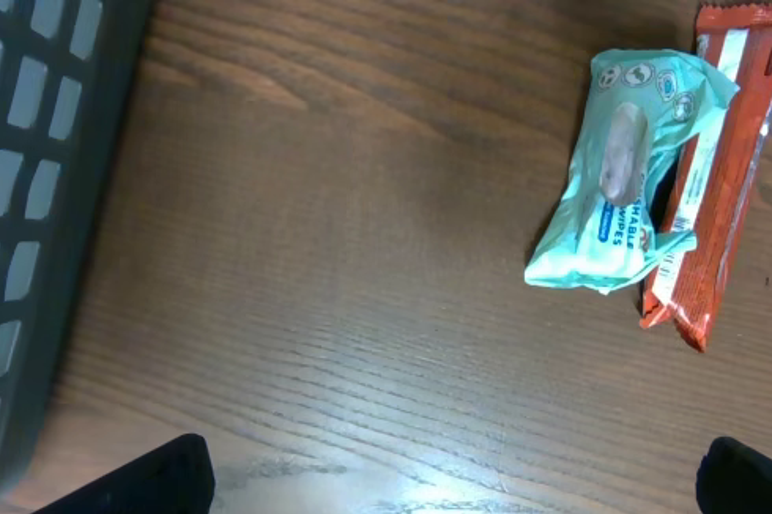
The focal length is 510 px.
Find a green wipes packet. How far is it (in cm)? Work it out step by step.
Location: (659, 95)
Edge pixels: (599, 291), (676, 52)
Size in the image = sqrt((676 - 599)^2 + (291 - 52)^2) = 251 px
True size: about 11.0 cm
Depth = focal length * true size / size in the image = 510 * 11.0 / 251 = 22.4 cm
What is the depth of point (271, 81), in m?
0.27
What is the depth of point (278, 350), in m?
0.27
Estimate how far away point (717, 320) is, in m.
0.27
